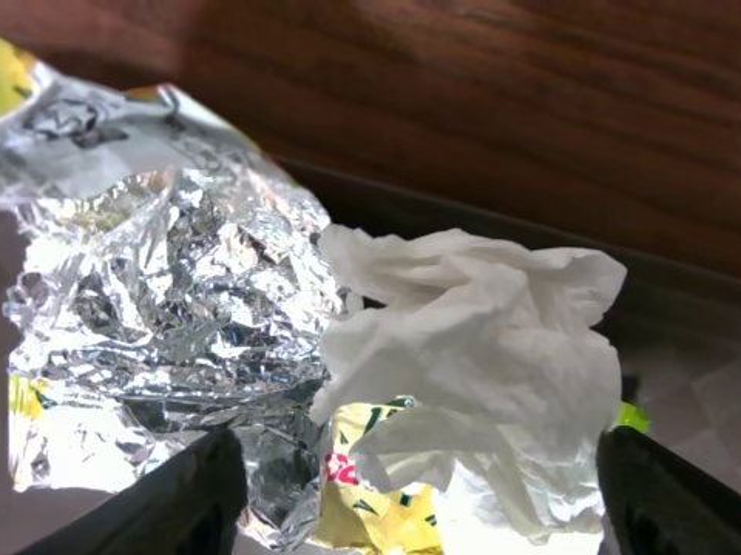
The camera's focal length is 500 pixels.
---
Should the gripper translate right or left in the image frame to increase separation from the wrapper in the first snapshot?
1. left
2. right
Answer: 2. right
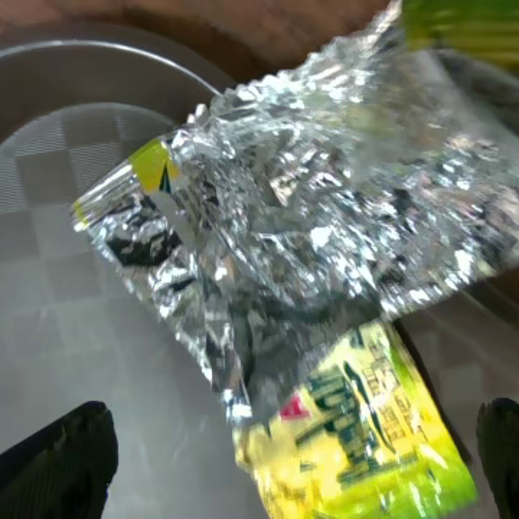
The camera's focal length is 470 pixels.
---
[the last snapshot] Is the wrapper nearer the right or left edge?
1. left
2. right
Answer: 2. right
